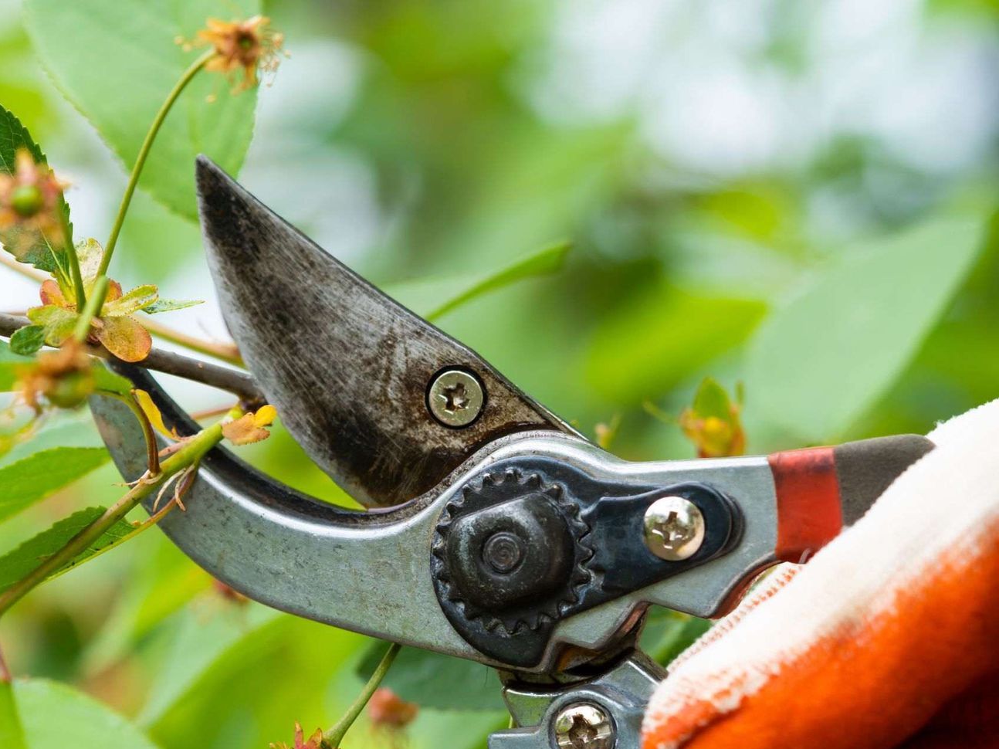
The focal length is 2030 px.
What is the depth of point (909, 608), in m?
0.24
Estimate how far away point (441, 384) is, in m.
0.28
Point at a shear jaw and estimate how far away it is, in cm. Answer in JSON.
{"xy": [350, 356], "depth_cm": 27.6}
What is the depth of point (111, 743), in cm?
23.3
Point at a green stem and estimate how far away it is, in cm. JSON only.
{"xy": [18, 588], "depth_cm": 25.6}
